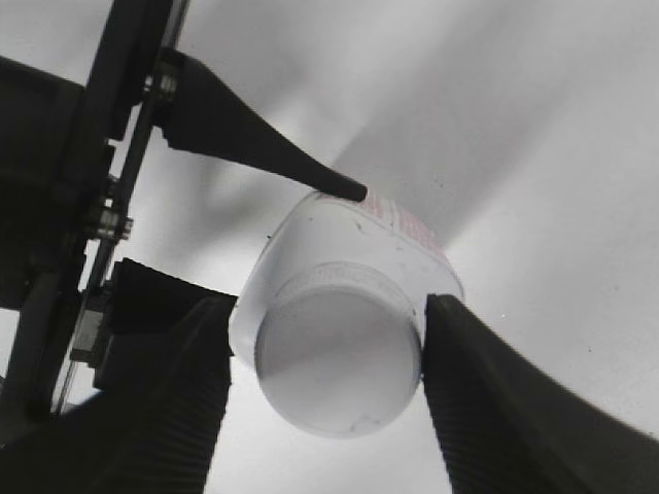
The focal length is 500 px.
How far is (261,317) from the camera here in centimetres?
14.3

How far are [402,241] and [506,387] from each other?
0.065m

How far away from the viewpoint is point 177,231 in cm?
25.3

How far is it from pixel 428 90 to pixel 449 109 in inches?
0.50

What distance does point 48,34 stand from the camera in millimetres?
241

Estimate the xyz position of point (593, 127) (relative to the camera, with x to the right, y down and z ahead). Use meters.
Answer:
(0.112, -0.044, 0.219)

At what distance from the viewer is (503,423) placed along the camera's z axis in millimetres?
74

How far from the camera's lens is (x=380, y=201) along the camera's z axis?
0.602ft

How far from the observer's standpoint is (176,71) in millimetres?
138

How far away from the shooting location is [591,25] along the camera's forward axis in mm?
212

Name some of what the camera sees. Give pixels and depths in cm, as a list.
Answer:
- cap (338,363): 11.4 cm

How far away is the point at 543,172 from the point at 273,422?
0.591 ft

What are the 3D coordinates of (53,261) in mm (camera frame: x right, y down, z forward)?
(-67, 8, 123)

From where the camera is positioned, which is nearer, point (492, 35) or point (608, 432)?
point (608, 432)

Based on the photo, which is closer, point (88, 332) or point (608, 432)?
point (608, 432)

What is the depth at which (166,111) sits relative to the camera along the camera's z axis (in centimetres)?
13.9

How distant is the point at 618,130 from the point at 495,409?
0.606ft

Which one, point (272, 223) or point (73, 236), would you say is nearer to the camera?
point (73, 236)
